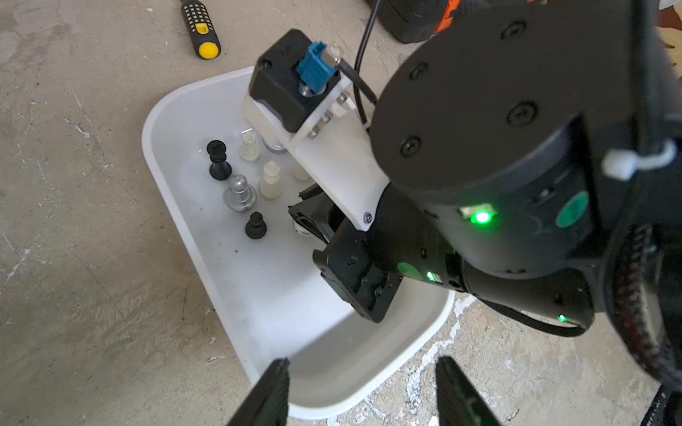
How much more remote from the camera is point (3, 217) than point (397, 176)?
About 6.8 inches.
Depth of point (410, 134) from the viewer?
Roughly 3.4 inches from the viewpoint.
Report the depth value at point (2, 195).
It's roughly 10.3 inches from the lens.
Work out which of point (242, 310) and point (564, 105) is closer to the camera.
Point (564, 105), it seems.
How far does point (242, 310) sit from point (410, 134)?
Around 8.6 inches.
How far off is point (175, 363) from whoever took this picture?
Maybe 9.7 inches.
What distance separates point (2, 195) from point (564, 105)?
14.2 inches or so.
